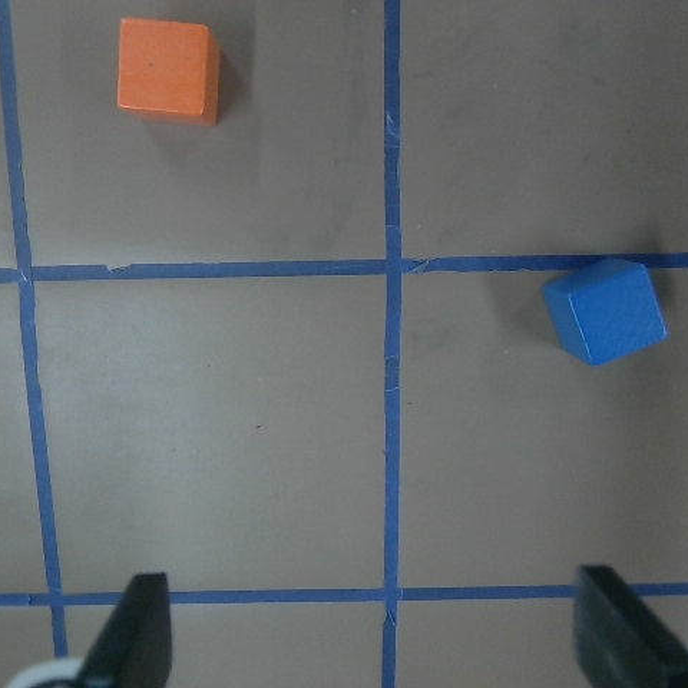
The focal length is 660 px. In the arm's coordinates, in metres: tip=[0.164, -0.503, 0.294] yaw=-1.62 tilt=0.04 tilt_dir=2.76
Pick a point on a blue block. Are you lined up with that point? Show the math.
Blue block: at (607, 316)
Spot straight below the gripper: (342, 374)
Offset right in the image ≈ 0.157 m
Offset up in the image ≈ 0.044 m
Image right, in the arm's axes = (cos(yaw), sin(yaw)) = (cos(-1.62), sin(-1.62)) = (-0.049, -0.999)
Image up, in the arm's axes = (-sin(yaw), cos(yaw)) = (0.999, -0.049)
Move = offset right * image right + offset up * image up = 0.157 * (-0.049, -0.999) + 0.044 * (0.999, -0.049) = (0.036, -0.159) m
Goal = tip + move = (0.164, -0.503) + (0.036, -0.159) = (0.200, -0.662) m
Length of the move = sqrt(0.036^2 + (-0.159)^2) = 0.163 m
Lined up (within 0.02 m)? 0.163 >= 0.02, so no
